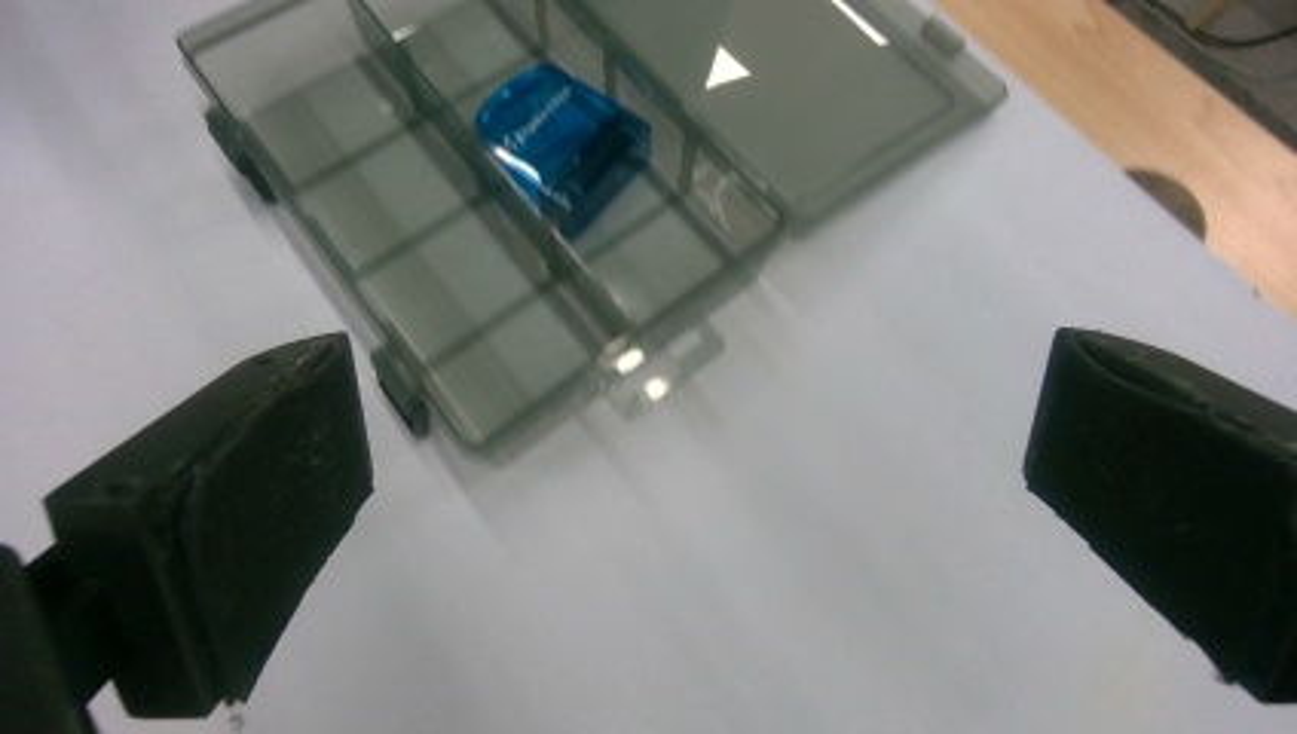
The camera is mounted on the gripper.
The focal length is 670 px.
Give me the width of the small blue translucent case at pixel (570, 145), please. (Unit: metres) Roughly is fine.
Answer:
0.06 m.
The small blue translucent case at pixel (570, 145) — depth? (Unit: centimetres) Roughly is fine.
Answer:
25 cm.
